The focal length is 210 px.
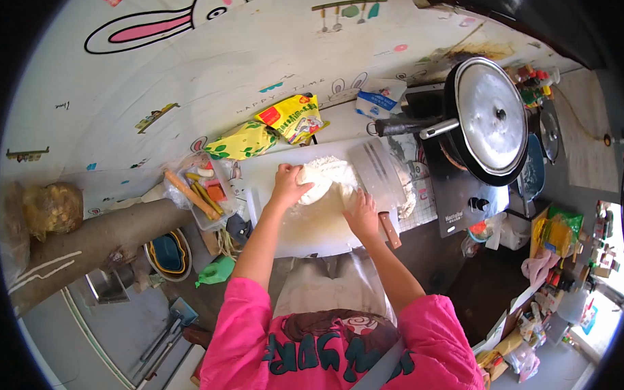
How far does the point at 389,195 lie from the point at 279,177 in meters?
0.310

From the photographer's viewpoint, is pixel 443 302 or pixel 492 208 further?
pixel 492 208

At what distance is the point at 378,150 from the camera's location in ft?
1.878

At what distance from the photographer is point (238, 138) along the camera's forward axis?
0.439m

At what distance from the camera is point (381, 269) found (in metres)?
0.423

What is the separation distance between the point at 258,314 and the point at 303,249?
1.171 ft

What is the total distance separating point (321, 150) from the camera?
58.5 cm

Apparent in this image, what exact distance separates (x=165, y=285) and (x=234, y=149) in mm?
1706

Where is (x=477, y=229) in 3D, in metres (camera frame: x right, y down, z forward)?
(0.822, 0.162, 0.796)

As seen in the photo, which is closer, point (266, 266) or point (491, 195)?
point (266, 266)

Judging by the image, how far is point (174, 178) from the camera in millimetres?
525

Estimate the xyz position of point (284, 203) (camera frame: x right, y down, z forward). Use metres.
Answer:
(-0.060, 0.019, 0.456)

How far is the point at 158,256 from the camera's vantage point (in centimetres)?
89.3

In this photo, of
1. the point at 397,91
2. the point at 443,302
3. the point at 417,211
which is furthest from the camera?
the point at 417,211

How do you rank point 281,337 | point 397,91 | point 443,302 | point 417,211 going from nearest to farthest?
point 281,337, point 443,302, point 397,91, point 417,211

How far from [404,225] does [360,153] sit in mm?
261

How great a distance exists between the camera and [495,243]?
862 mm

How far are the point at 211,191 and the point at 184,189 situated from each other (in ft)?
0.288

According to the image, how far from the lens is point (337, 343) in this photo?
231mm

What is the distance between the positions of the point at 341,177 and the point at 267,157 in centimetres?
22.3

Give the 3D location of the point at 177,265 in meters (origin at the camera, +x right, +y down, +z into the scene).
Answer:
(-0.709, 0.356, 0.892)

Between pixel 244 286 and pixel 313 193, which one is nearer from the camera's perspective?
pixel 244 286

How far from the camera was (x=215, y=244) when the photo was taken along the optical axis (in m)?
1.151
